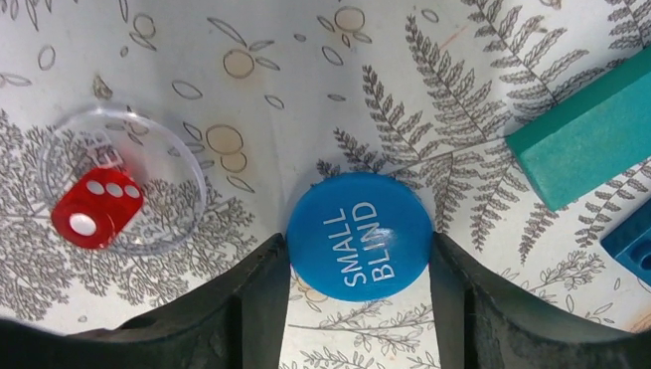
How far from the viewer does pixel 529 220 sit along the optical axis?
14.5 cm

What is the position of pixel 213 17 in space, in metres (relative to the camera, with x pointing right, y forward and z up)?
(-0.030, 0.120, 0.045)

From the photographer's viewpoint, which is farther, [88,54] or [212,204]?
[212,204]

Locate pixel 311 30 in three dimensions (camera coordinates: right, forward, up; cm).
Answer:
(-0.4, 12.0, 4.3)

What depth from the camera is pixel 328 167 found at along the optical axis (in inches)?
5.46

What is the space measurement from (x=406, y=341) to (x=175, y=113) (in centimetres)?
12.3

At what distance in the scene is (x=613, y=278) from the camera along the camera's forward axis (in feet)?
0.51

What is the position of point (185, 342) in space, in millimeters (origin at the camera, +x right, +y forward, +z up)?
(-21, 65, -23)

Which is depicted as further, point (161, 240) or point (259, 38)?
point (161, 240)

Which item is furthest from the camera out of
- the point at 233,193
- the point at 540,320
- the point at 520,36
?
the point at 233,193

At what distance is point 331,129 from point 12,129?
0.10 meters

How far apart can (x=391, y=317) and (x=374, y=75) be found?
0.10 m

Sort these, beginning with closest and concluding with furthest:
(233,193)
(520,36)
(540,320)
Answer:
(540,320)
(520,36)
(233,193)

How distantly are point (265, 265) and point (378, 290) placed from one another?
5.2 centimetres

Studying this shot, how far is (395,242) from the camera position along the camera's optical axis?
5.60 inches

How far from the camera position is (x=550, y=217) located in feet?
0.47

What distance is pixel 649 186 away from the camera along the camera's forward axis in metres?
0.14

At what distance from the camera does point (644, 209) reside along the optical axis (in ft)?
0.45

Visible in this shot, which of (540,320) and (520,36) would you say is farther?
(520,36)

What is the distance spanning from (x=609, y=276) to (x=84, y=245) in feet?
0.59

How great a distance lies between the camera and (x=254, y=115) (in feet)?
0.43

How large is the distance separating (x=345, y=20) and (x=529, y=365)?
0.314ft

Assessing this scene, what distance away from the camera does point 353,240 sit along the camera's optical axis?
142 millimetres
